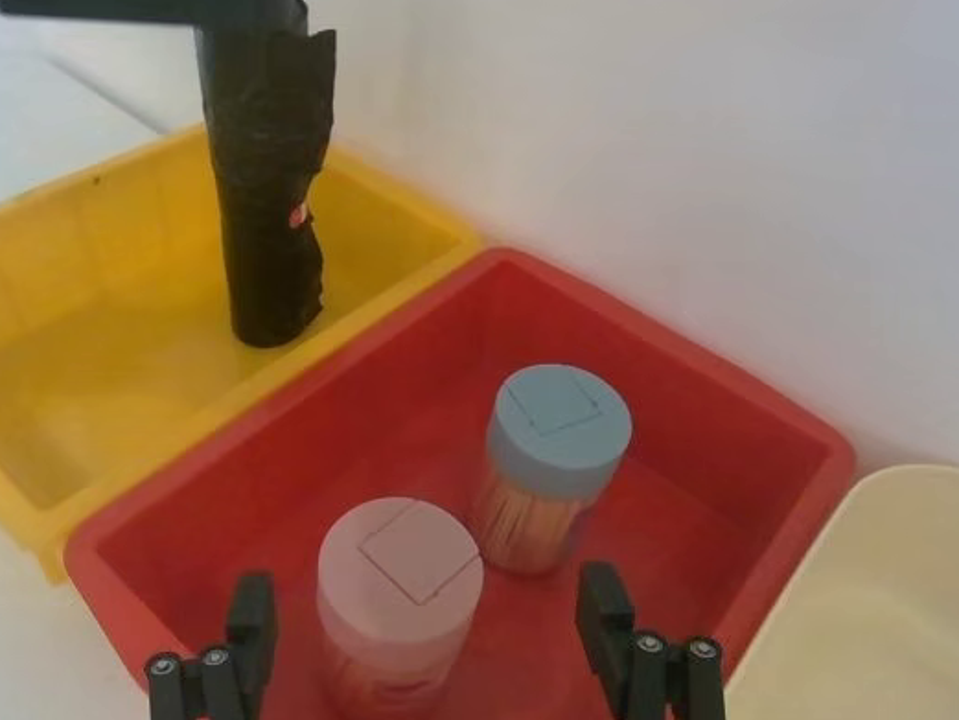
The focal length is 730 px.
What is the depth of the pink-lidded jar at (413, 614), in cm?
21.3
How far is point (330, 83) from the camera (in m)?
0.28
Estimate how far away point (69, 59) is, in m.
0.56
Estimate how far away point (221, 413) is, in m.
0.27
